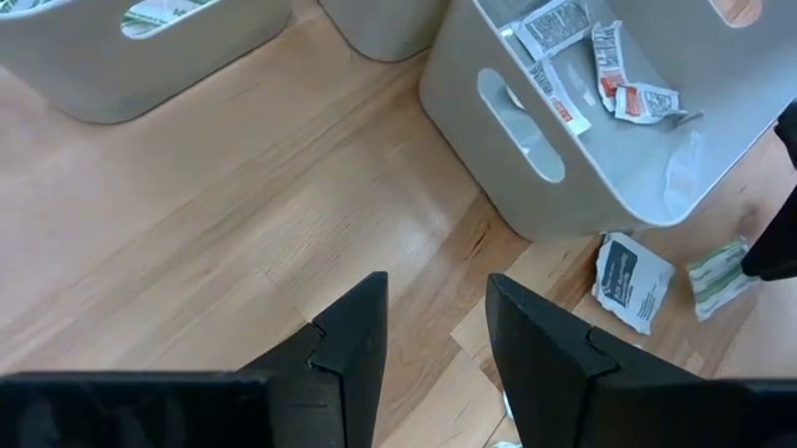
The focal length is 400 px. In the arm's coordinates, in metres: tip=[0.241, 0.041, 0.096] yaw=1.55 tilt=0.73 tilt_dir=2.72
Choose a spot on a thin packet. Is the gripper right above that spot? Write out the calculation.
Thin packet: pixel (607, 45)
Going straight down, the gripper lands at: (357, 324)
Gap right in the image ≈ 0.160 m
Gap up in the image ≈ 0.188 m
Image right, in the arm's axes = (cos(yaw), sin(yaw)) = (cos(1.55), sin(1.55)) = (0.021, 1.000)
Image up, in the arm's axes = (-sin(yaw), cos(yaw)) = (-1.000, 0.021)
Move = gap right * image right + gap up * image up = 0.160 * (0.021, 1.000) + 0.188 * (-1.000, 0.021) = (-0.185, 0.164) m
Goal = tip + move = (0.241, 0.041) + (-0.185, 0.164) = (0.056, 0.205) m
Distance to move = sqrt((-0.185)^2 + 0.164^2) = 0.247 m
Lined up (within 0.02 m)? 0.247 >= 0.02, so no
